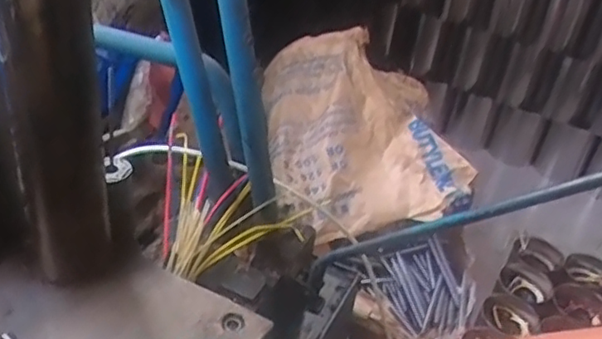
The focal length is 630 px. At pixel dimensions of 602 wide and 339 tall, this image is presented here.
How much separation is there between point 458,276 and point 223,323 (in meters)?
0.654

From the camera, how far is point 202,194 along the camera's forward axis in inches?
27.22

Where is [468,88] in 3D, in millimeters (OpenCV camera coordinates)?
(435, -211, 1635)

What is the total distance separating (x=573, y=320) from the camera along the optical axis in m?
1.063

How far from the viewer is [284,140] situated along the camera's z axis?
1111 millimetres

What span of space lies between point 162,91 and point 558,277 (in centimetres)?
74.7

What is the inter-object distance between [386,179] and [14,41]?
0.758 metres

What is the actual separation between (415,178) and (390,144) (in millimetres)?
72

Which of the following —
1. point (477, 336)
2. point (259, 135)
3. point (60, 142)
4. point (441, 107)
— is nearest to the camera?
point (60, 142)

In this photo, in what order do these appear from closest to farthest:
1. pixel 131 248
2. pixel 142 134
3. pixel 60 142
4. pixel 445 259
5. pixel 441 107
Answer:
pixel 60 142 → pixel 131 248 → pixel 142 134 → pixel 445 259 → pixel 441 107

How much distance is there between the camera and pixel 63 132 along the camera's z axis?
0.473 meters

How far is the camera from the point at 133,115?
76.8cm

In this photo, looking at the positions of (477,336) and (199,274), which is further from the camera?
(477,336)

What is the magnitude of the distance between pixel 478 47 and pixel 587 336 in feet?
4.095

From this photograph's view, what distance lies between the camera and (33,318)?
0.512 m

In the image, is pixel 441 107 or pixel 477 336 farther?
pixel 441 107

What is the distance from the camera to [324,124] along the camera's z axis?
1.132m

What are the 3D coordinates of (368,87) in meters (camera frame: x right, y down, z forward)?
(0.127, -0.153, 1.176)

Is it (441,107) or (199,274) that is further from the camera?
(441,107)

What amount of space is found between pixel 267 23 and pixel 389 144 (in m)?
0.570

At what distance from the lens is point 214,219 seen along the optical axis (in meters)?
0.715

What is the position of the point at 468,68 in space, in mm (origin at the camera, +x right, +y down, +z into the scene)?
(419, -253, 1576)

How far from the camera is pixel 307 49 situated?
4.155ft
